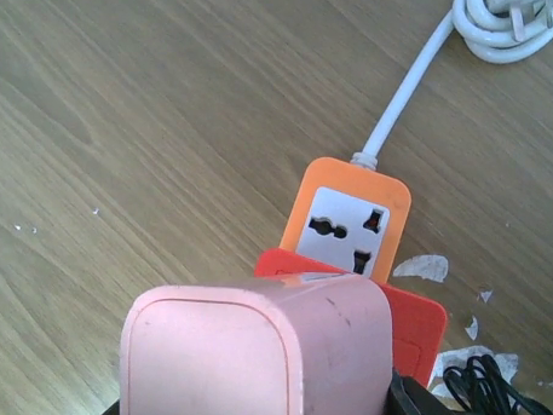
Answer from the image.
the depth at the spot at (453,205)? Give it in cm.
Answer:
Around 23.8 cm.
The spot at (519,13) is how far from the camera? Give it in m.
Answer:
Around 0.235 m.
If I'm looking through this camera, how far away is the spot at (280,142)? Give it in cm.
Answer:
Around 24.8 cm.
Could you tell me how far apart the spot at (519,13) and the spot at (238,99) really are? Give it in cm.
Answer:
Around 14.5 cm.
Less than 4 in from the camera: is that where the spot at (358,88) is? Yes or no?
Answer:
No.
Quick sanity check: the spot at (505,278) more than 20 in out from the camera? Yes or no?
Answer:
No.
